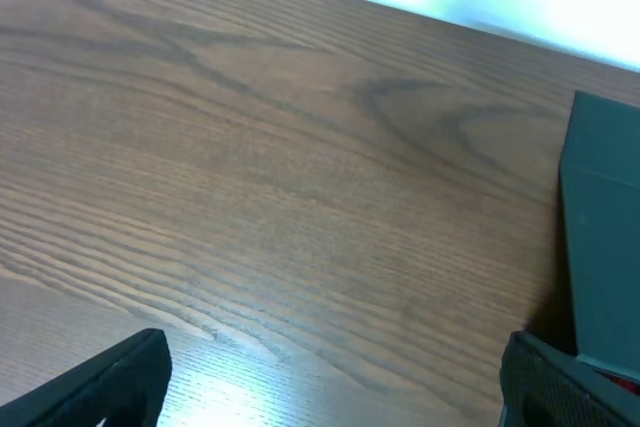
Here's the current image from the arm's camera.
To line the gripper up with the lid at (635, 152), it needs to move 287mm right.
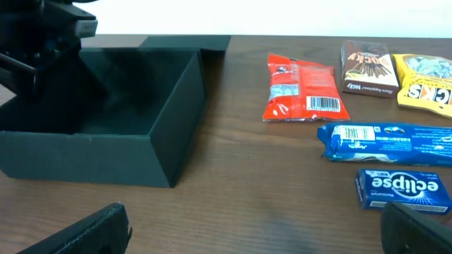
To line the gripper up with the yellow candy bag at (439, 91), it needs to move 258mm right.
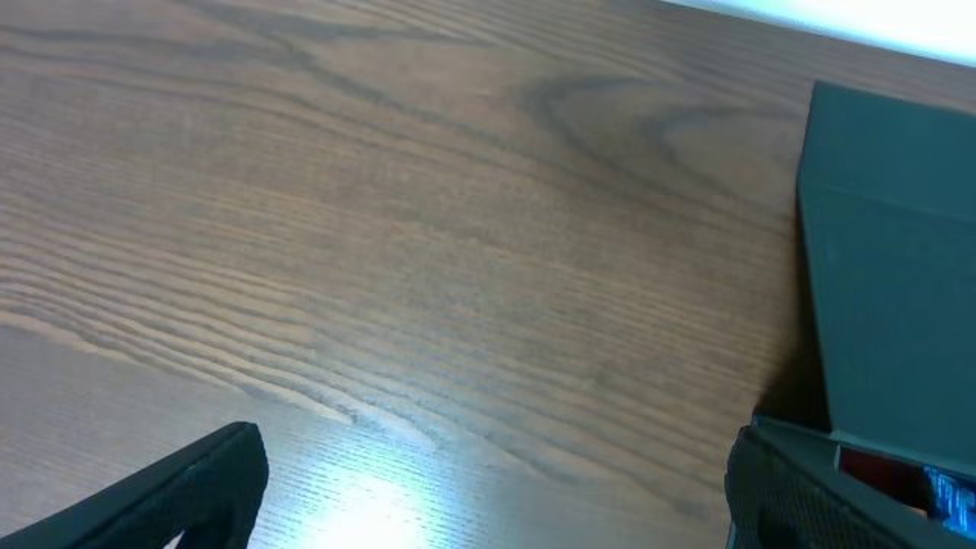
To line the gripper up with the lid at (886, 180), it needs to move 277mm right.
